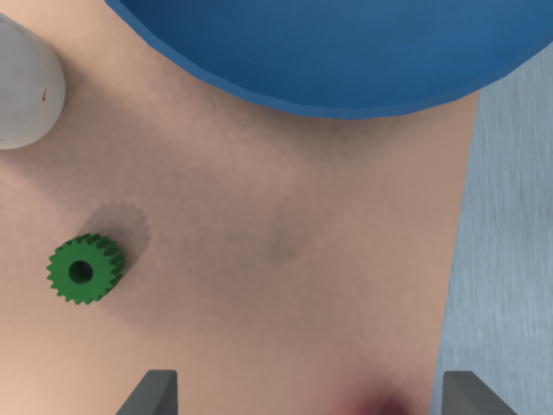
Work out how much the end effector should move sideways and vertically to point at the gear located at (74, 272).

0.080 m left and 0.028 m up should do it.

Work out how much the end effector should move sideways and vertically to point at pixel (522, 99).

0.083 m right and 0.090 m up should do it.

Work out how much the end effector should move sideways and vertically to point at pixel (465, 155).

0.061 m right and 0.069 m up should do it.

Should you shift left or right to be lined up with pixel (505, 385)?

That's right.

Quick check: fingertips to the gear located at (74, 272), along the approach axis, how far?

Roughly 0.035 m.

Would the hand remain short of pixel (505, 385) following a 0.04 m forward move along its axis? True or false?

true

